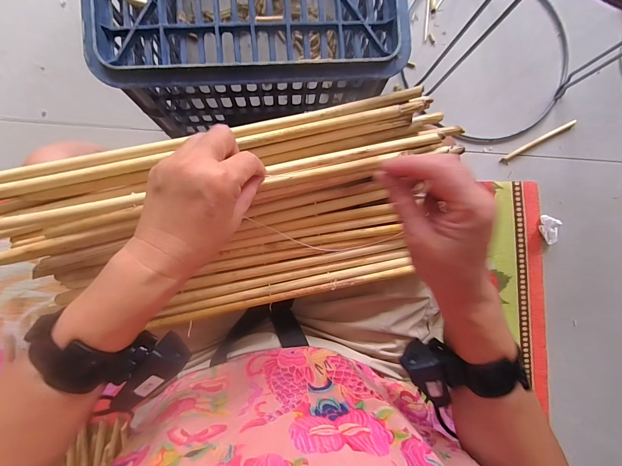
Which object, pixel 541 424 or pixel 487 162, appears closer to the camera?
pixel 541 424

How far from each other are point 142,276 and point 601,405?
0.940m

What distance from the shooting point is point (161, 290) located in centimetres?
22.6

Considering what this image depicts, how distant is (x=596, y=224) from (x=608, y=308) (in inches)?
6.99

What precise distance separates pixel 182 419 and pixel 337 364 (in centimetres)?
15.1

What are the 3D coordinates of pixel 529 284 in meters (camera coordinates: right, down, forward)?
(0.430, 0.102, 0.600)

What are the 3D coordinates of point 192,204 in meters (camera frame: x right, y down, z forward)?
(-0.084, -0.020, 0.218)

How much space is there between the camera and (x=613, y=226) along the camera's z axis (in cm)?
64.1

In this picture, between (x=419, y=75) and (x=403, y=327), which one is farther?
(x=419, y=75)

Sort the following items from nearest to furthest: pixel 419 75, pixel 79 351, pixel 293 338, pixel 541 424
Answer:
pixel 79 351 < pixel 541 424 < pixel 293 338 < pixel 419 75

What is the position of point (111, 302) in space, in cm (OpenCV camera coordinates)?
(-14.1, 4.9, 21.6)

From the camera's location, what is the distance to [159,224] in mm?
223

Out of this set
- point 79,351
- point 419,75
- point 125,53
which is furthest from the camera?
point 419,75

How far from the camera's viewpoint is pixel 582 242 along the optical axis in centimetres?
63.7

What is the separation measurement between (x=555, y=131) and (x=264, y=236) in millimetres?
658

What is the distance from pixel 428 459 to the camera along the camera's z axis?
22.3cm

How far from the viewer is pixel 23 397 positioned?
206 millimetres

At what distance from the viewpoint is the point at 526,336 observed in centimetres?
60.2

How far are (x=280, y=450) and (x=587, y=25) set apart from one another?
3.831 ft

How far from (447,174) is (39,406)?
32.0 centimetres

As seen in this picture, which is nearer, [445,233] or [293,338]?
[445,233]

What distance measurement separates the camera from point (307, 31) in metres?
0.327

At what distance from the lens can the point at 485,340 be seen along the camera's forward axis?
24.7 centimetres
